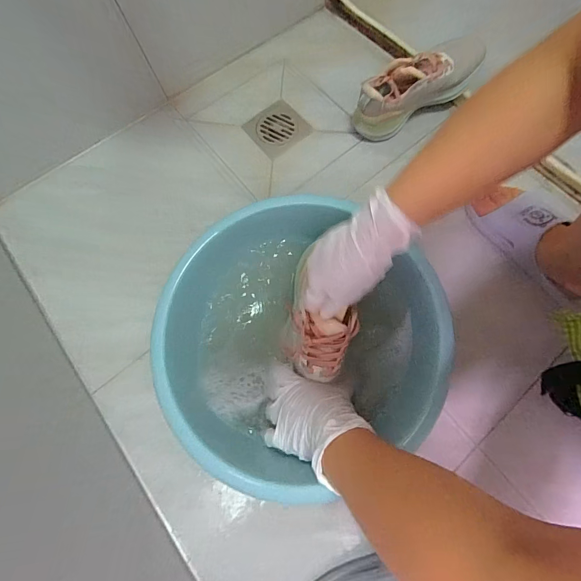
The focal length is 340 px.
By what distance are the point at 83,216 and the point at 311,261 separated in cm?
43.4

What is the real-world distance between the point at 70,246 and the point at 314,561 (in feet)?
1.892

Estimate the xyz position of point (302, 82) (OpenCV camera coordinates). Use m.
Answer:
(0.025, -0.433, 0.658)

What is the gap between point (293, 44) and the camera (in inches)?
26.16

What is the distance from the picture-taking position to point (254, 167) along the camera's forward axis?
60.2 cm

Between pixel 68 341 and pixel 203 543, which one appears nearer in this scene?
pixel 203 543

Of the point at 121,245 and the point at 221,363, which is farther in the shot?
the point at 121,245

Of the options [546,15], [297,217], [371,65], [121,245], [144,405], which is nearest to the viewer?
[297,217]

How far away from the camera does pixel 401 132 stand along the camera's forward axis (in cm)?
58.6

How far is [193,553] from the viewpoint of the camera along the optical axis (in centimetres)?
47.3

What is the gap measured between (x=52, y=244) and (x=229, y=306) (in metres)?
0.328

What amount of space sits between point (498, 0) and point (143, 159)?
112.1 centimetres

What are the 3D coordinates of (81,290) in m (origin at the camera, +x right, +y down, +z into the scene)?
(-0.331, -0.006, 0.563)

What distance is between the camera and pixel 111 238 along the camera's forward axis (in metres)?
0.570

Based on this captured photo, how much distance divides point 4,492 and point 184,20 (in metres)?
0.734

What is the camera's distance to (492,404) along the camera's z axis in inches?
19.15

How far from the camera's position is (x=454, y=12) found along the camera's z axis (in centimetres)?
89.0

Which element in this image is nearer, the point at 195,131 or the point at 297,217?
the point at 297,217

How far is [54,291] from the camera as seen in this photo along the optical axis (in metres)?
0.566

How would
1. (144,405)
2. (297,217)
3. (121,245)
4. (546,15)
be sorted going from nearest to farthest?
1. (297,217)
2. (144,405)
3. (121,245)
4. (546,15)

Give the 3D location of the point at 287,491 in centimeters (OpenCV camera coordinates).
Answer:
(-0.1, 19.5, 36.1)

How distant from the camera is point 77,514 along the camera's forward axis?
1.493 feet

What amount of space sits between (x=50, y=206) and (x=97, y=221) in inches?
3.38
